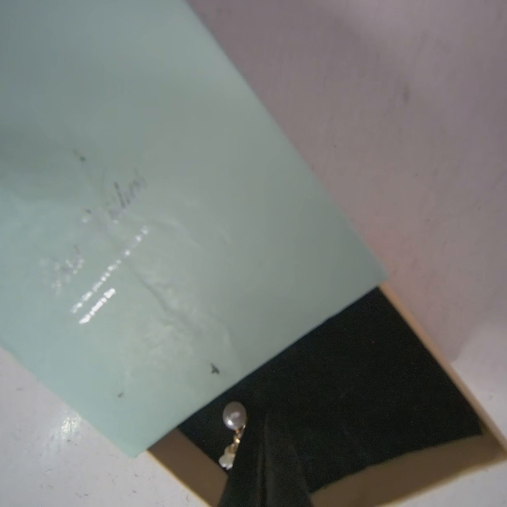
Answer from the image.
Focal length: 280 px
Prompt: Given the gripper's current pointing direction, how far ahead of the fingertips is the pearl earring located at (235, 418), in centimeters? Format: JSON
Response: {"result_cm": 1.4}

